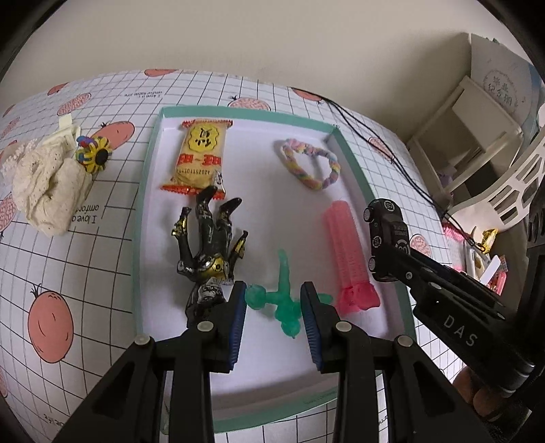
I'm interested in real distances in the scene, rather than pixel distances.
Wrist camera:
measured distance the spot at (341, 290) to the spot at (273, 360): 3.5 inches
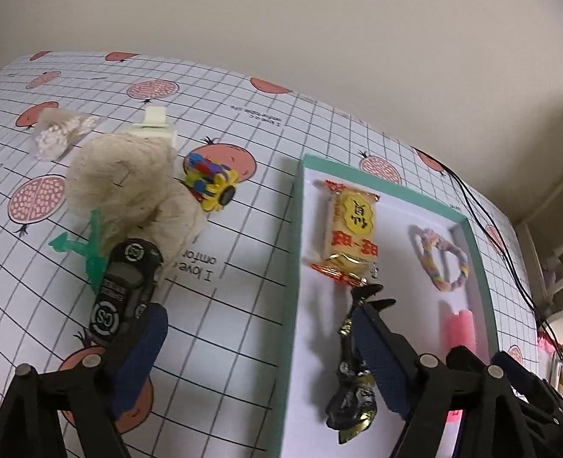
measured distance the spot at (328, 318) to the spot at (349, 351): 1.6 inches
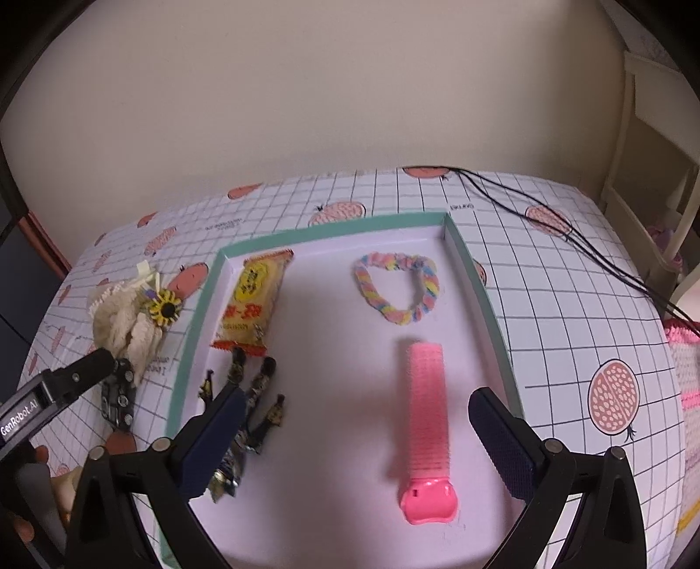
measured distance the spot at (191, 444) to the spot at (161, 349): 8.9 inches
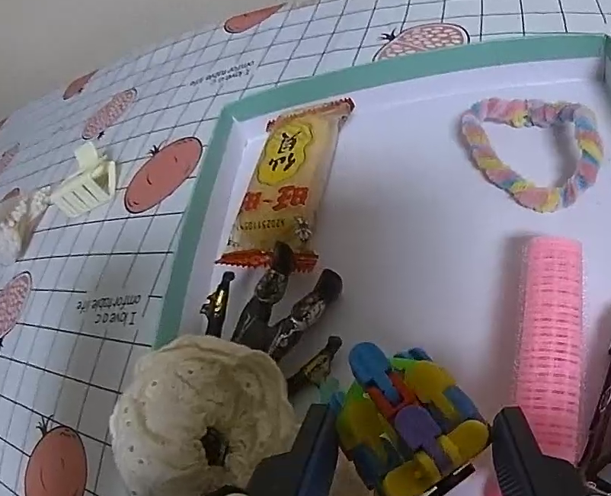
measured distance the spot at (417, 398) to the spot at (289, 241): 4.4 inches
